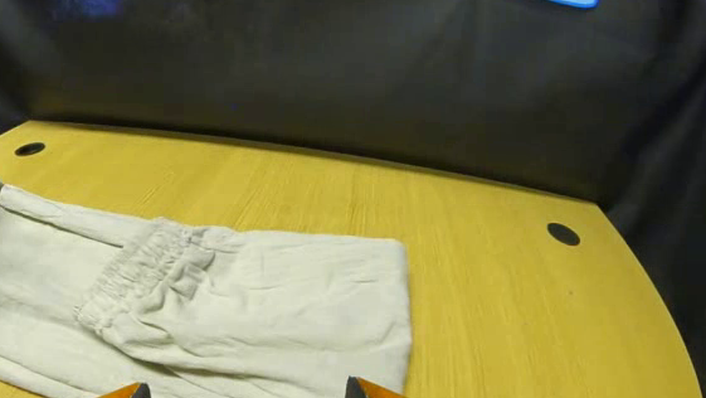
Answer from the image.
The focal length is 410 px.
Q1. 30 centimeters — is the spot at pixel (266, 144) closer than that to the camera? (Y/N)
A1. N

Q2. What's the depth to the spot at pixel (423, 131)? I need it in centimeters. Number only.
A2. 61.6

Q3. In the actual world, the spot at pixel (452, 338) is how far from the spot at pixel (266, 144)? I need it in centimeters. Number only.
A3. 46.2

